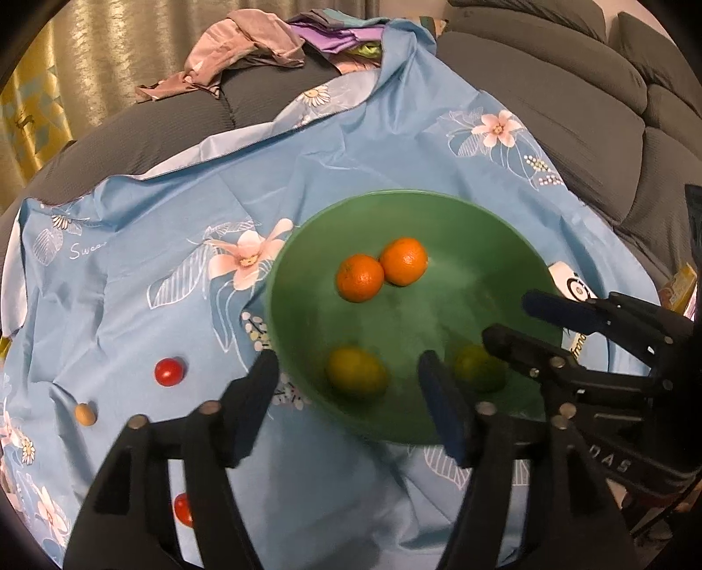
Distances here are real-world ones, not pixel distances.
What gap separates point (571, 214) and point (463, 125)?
0.30 meters

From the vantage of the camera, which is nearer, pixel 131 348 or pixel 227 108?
pixel 131 348

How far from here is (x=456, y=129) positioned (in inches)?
19.00

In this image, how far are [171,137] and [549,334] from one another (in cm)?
61.0

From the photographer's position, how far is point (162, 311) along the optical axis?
227 millimetres

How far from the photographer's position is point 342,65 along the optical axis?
18.81 inches

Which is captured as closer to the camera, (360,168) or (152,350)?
(152,350)

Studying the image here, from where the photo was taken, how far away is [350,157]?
16.79 inches

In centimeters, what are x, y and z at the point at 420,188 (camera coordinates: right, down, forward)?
(10.2, -14.5, 36.9)

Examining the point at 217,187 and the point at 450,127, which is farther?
the point at 450,127

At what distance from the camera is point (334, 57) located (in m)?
0.45

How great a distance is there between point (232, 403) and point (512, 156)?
1.902ft

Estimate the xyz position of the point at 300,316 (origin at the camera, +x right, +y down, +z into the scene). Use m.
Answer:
(-0.039, 0.023, 0.201)

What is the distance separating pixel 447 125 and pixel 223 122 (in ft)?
1.56

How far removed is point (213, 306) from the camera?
23.0 centimetres

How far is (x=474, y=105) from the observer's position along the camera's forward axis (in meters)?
0.47

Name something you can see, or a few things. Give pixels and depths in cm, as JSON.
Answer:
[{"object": "round green plastic bowl", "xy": [505, 237], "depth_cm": 20.1}, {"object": "blue floral cloth", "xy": [144, 228], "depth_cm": 33.9}]

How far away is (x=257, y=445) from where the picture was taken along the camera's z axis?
0.550 feet
